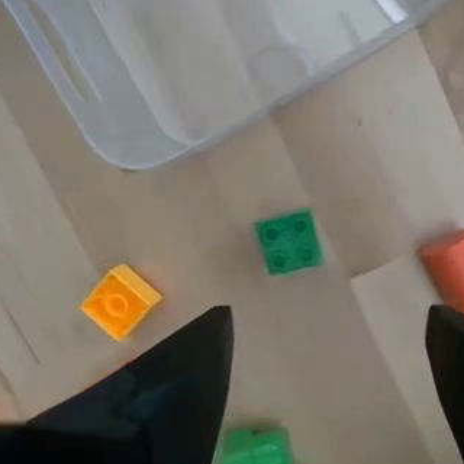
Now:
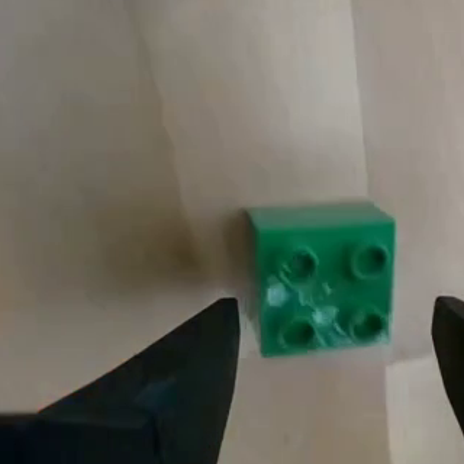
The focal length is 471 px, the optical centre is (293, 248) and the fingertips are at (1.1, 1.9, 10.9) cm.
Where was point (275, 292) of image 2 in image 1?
[265, 246]
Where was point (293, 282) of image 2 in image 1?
[271, 240]
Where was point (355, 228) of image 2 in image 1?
[293, 216]
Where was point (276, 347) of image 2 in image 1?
[272, 269]
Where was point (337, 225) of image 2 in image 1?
[285, 216]
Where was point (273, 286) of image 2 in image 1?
[264, 244]
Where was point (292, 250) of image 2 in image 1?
[267, 228]
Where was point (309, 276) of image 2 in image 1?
[277, 236]
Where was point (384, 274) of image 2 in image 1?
[308, 231]
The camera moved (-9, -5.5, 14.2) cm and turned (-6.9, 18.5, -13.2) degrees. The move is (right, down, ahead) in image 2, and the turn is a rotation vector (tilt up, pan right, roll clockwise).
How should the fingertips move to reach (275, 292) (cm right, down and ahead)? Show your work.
Same point in image 1: (265, 246)
Lens distortion: small
Corrected for the turn = (265, 246) rotated by (6.9, -18.5, 13.2) degrees = (112, 161)
Disparity in x = 112 - 275 = -163 px
Pixels from centre = 112 - 293 = -181 px
Depth = (focal length · move right - pixels from centre · move ahead) / disparity = (471 · (-9) - (-181) · 14.2) / (-163) = (-4239 - (-2570.2)) / (-163) = -1668.8 / (-163) = 10.2 cm
Right of the camera = (x - centre x) · depth / focal length = (275 - 293) · 10.2 / 471 = -0.4 cm
Down from the camera = (y - centre y) · depth / focal length = (292 - 248) · 10.2 / 471 = 1.0 cm
From the fingertips = (right, down, depth) - fingertips = (-0.4, 1.0, 10.2) - (1.1, 1.9, 10.9) = (-1.5, -0.9, -0.7) cm
Between the fingers? maybe
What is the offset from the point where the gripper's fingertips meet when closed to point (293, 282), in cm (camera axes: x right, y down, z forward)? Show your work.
Same point in image 1: (271, 240)
Lens distortion: small
Corrected for the turn = (271, 240) rotated by (6.9, -18.5, 13.2) degrees = (120, 157)
Disparity in x = 120 - 293 = -173 px
Pixels from centre = 120 - 293 = -173 px
Depth = (focal length · move right - pixels from centre · move ahead) / disparity = (471 · (-9) - (-173) · 14.2) / (-173) = (-4239 - (-2456.6)) / (-173) = -1782.4 / (-173) = 10.3 cm
Right of the camera = (x - centre x) · depth / focal length = (293 - 293) · 10.3 / 471 = 0.0 cm
Down from the camera = (y - centre y) · depth / focal length = (282 - 248) · 10.3 / 471 = 0.7 cm
From the fingertips = (right, down, depth) - fingertips = (0.0, 0.7, 10.3) - (1.1, 1.9, 10.9) = (-1.1, -1.2, -0.6) cm
Between the fingers? maybe
